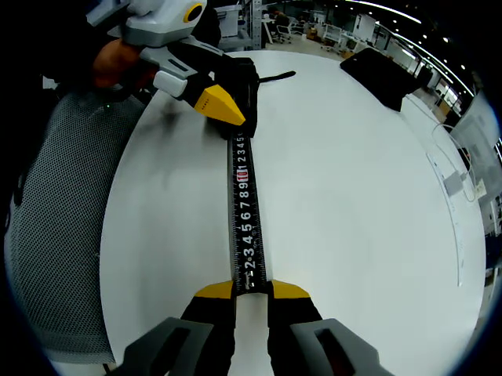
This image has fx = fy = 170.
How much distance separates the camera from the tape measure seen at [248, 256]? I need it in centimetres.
approx. 11.3 centimetres
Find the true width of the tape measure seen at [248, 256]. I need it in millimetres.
approx. 21 millimetres
